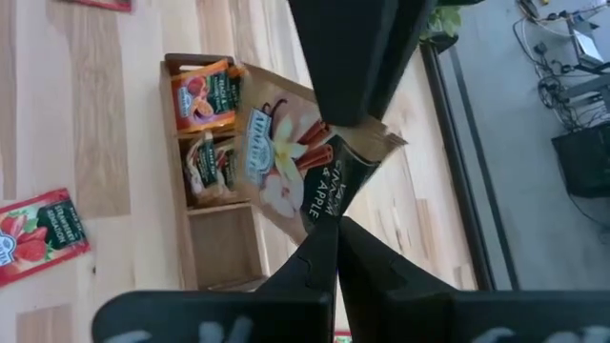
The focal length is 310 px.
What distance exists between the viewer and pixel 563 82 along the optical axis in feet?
8.503

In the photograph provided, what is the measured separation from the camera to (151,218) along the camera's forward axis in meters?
0.323

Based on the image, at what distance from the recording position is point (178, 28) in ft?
1.252

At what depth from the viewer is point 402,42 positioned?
103 millimetres

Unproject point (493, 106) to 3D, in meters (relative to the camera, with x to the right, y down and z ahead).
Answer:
(1.356, -0.489, 2.228)

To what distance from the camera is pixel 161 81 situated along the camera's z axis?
333 millimetres

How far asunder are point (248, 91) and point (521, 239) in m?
2.415

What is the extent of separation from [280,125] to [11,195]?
0.996 feet

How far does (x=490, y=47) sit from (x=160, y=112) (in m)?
2.761

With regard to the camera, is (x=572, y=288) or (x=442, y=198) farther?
(x=572, y=288)

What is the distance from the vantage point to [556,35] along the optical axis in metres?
2.840

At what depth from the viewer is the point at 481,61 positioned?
230.0 centimetres

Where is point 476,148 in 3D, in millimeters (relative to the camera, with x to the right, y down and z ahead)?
(1123, -169, 2035)

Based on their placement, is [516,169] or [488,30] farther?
[488,30]

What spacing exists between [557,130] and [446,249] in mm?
2782

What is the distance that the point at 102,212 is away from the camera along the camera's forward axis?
30.5 centimetres

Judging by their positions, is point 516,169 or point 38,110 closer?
point 38,110

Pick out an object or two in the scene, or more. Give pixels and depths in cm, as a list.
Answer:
- pale beige tea sachet (291, 157): 11.9 cm
- tray (224, 239): 34.3 cm
- orange sachet (202, 95): 32.0 cm
